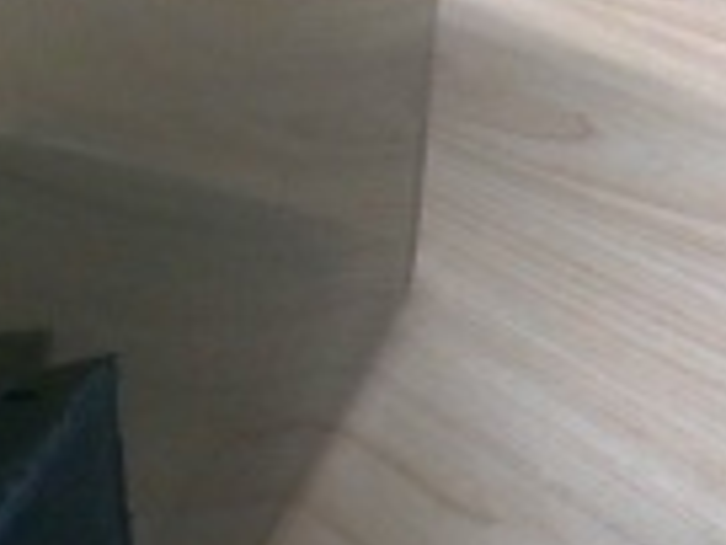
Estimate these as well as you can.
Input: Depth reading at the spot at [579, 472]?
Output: 18.3 centimeters
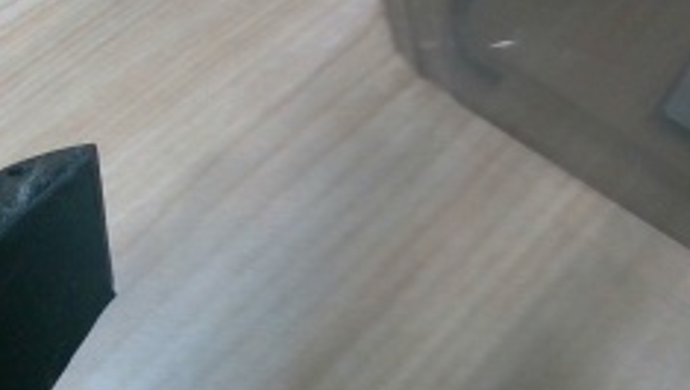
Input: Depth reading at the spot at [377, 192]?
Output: 15.1 centimeters
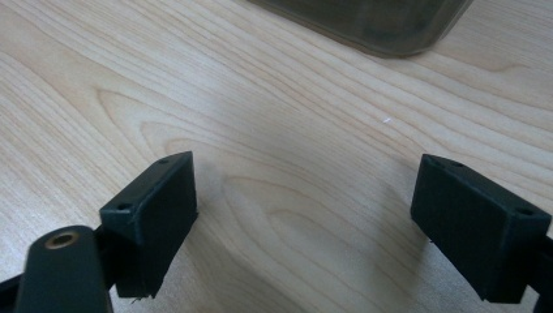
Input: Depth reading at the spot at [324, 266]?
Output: 9.3 centimeters
